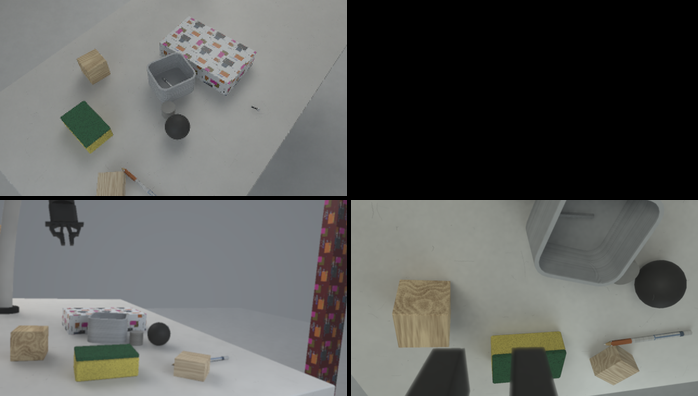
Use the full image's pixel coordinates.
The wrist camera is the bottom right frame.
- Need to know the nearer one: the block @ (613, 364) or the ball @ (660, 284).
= ball
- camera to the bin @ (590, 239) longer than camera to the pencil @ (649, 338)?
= no
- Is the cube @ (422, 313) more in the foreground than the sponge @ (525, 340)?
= yes
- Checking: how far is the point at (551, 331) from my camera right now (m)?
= 0.453
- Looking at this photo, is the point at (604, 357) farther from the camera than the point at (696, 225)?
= yes
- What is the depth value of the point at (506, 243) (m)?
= 0.337
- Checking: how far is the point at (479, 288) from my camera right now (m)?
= 0.378
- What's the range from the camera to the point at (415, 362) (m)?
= 0.463
